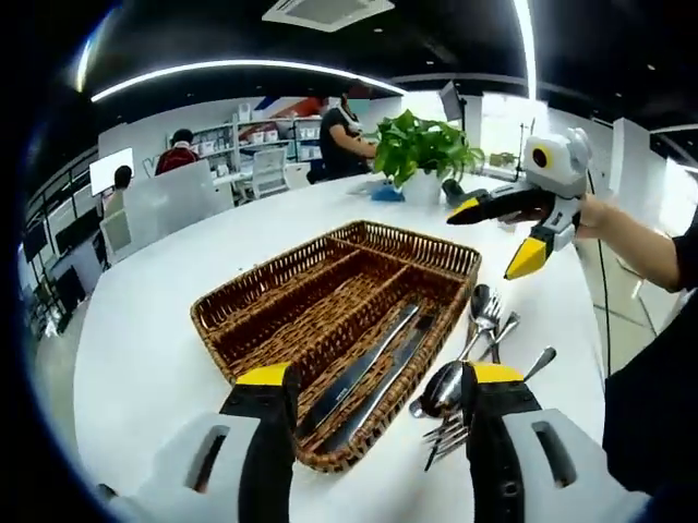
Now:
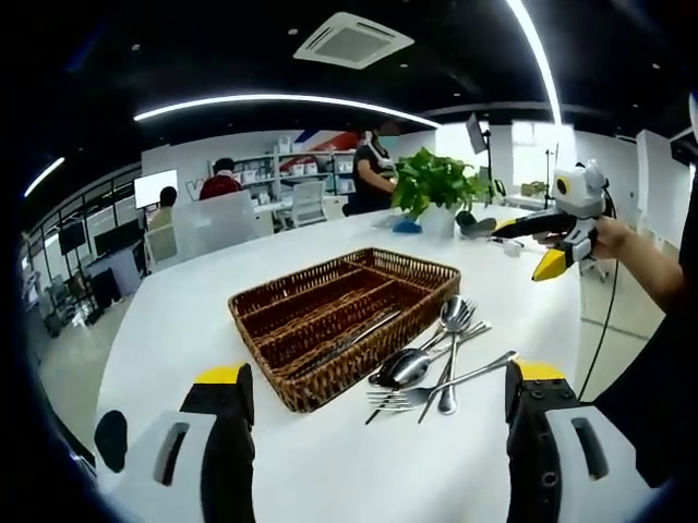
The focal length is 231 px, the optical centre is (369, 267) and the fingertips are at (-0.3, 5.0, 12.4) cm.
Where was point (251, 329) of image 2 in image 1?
[227, 350]
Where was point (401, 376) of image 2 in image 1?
[445, 396]
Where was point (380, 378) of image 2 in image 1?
[422, 404]
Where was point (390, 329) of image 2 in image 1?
[434, 342]
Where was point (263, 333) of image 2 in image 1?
[245, 354]
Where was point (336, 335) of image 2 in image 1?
[348, 348]
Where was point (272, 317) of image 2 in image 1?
[253, 330]
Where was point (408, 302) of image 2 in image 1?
[427, 293]
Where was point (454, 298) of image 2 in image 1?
[481, 286]
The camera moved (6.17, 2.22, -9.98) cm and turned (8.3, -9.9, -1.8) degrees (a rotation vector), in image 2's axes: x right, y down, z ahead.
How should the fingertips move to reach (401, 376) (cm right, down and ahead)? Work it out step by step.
Same point in image 1: (445, 396)
Lens distortion: too large to triangulate
Estimated depth ≈ 24.2 cm
Right of the camera ≈ 3.7 cm
Down from the camera ≈ 12.5 cm
From the fingertips = (right, down, depth) - fingertips = (3.7, 12.5, 24.2) - (-0.3, 5.0, 12.4) = (4.0, 7.5, 11.8) cm
Between the fingers? no
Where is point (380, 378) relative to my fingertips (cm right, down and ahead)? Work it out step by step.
Same point in image 1: (422, 404)
Lens distortion: too large to triangulate
Estimated depth ≈ 24.7 cm
Right of the camera ≈ 1.2 cm
Down from the camera ≈ 12.9 cm
From the fingertips = (right, down, depth) - fingertips = (1.2, 12.9, 24.7) - (-0.3, 5.0, 12.4) = (1.5, 7.9, 12.3) cm
Between the fingers? no
